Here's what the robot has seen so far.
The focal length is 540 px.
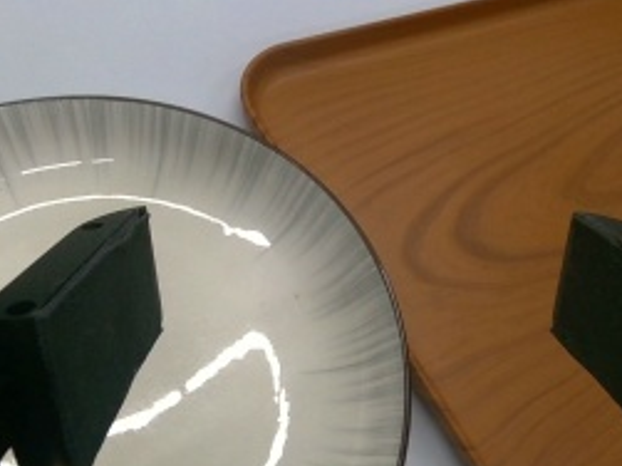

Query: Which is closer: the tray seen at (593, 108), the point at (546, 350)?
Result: the point at (546, 350)
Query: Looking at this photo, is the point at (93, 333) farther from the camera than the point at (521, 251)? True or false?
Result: false
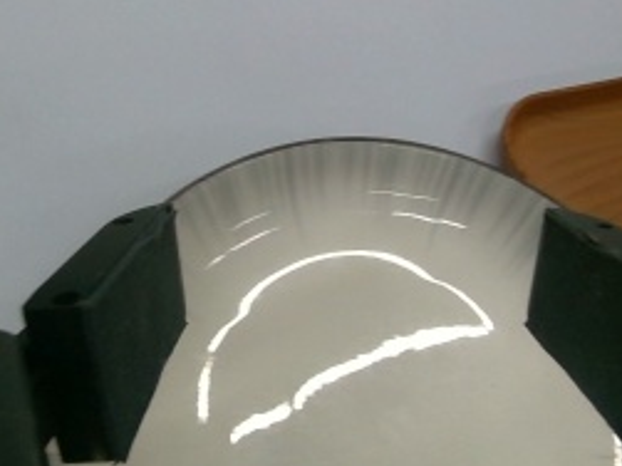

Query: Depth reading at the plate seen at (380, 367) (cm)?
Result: 16.8 centimetres
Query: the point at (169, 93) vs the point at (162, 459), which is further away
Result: the point at (169, 93)
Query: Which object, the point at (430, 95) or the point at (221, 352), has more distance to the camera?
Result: the point at (430, 95)
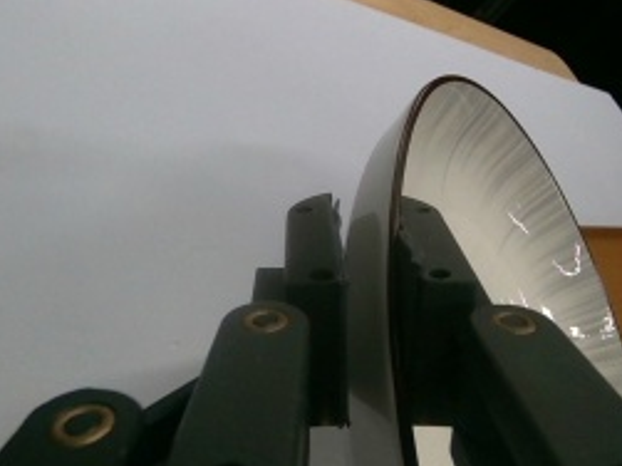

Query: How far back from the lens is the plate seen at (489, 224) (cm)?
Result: 19.6 centimetres
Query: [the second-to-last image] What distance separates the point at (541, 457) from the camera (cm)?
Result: 16.0 centimetres
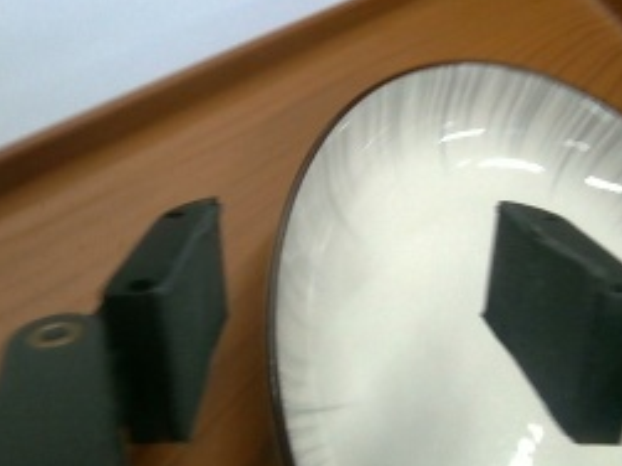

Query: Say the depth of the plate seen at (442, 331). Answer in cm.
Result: 15.0 centimetres
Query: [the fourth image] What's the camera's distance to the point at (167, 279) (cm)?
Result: 7.7 centimetres
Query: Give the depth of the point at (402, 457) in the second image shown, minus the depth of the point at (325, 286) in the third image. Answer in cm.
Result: 7.1 centimetres
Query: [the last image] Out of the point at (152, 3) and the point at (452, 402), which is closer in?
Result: the point at (452, 402)
